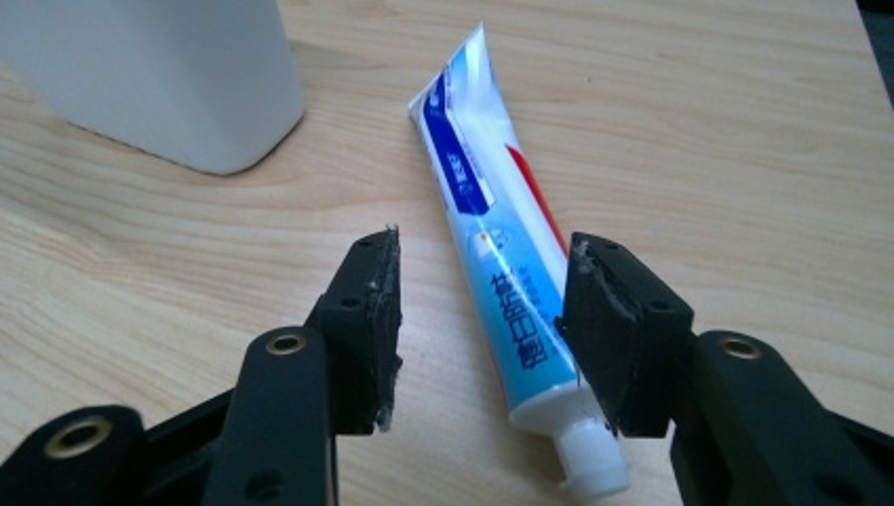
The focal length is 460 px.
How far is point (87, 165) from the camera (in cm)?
23.2
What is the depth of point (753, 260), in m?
0.189
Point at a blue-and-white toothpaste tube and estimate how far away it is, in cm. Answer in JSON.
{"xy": [507, 239], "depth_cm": 15.1}
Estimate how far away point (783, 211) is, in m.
0.203
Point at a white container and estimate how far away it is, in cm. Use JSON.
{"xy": [165, 72], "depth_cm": 17.4}
